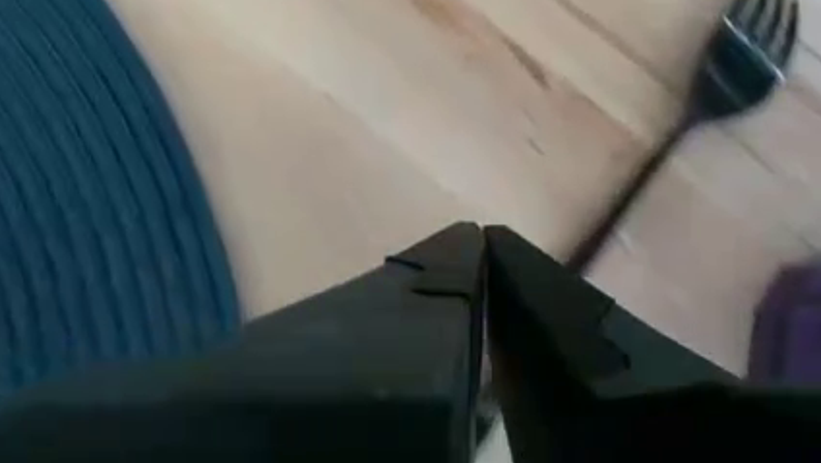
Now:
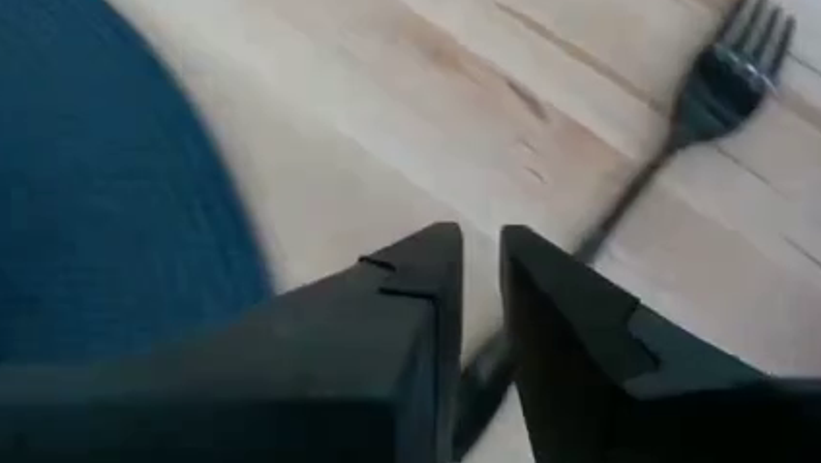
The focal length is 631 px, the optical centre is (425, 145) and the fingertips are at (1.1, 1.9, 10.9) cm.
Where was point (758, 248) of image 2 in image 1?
[764, 239]
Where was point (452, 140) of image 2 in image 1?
[445, 103]
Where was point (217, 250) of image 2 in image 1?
[162, 227]
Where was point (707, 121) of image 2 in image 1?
[719, 104]
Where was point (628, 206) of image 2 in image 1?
[639, 189]
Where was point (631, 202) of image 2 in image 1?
[643, 185]
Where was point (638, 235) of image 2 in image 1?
[647, 221]
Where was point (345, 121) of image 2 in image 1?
[323, 74]
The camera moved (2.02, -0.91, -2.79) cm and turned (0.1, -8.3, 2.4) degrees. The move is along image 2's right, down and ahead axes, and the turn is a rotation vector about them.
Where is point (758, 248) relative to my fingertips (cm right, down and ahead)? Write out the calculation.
Match in image 1: (764, 239)
Lens distortion: small
Corrected for the turn = (764, 239) rotated by (-0.1, 8.3, -2.4) degrees = (897, 232)
Disparity in x = 897 - 758 = 139 px
Pixels from centre = 897 - 425 = 472 px
Depth = (focal length · move right - pixels from centre · move ahead) / disparity = (631 · 2.02 - 472 · (-2.79)) / 139 = (1274.62 - (-1316.88)) / 139 = 2591.5 / 139 = 18.6 cm
Right of the camera = (x - centre x) · depth / focal length = (758 - 425) · 18.6 / 631 = 9.8 cm
Down from the camera = (y - centre y) · depth / focal length = (248 - 145) · 18.6 / 631 = 3.0 cm
Offset = (right, down, depth) - fingertips = (9.8, 3.0, 18.6) - (1.1, 1.9, 10.9) = (8.7, 1.1, 7.7) cm
If I closed now, would that point be between the fingertips? no
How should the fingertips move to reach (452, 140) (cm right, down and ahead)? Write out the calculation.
Match in image 1: (445, 103)
Lens distortion: small
Corrected for the turn = (445, 103) rotated by (-0.1, 8.3, -2.4) degrees = (536, 101)
Disparity in x = 536 - 452 = 84 px
Pixels from centre = 536 - 425 = 111 px
Depth = (focal length · move right - pixels from centre · move ahead) / disparity = (631 · 2.02 - 111 · (-2.79)) / 84 = (1274.62 - (-309.69)) / 84 = 1584.31 / 84 = 18.9 cm
Right of the camera = (x - centre x) · depth / focal length = (452 - 425) · 18.9 / 631 = 0.8 cm
Down from the camera = (y - centre y) · depth / focal length = (140 - 145) · 18.9 / 631 = -0.1 cm
Offset = (right, down, depth) - fingertips = (0.8, -0.1, 18.9) - (1.1, 1.9, 10.9) = (-0.3, -2.0, 8.0) cm
If I closed now, would that point be between the fingertips? no
